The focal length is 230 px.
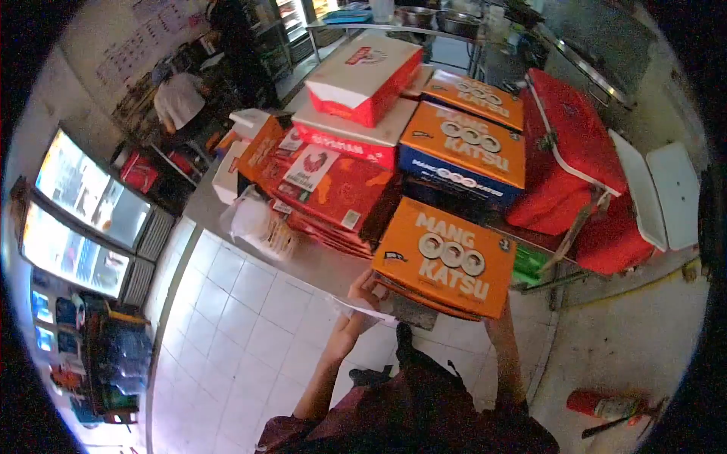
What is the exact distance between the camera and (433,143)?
278mm

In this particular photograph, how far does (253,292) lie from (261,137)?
4.305ft

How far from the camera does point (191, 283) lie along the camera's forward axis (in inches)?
60.89

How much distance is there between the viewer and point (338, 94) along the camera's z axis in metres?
0.28

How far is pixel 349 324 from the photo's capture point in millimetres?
300

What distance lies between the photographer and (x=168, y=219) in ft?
5.12

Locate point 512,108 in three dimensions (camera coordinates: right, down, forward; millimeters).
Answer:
(252, -195, 296)

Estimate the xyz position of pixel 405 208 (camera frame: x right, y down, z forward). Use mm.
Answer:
(55, -21, 300)

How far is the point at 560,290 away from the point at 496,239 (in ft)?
4.95

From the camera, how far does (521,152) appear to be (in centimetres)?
26.4

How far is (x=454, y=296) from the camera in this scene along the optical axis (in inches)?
9.61

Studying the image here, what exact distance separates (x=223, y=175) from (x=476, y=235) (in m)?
0.70

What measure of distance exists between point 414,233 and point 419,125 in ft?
0.49

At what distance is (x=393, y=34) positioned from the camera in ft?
5.22

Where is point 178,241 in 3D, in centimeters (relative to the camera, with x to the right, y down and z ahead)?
(-170.6, 16.5, 164.0)

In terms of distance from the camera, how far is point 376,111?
0.924 feet

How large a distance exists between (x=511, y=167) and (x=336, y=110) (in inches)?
10.18

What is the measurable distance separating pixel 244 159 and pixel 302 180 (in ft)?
0.89
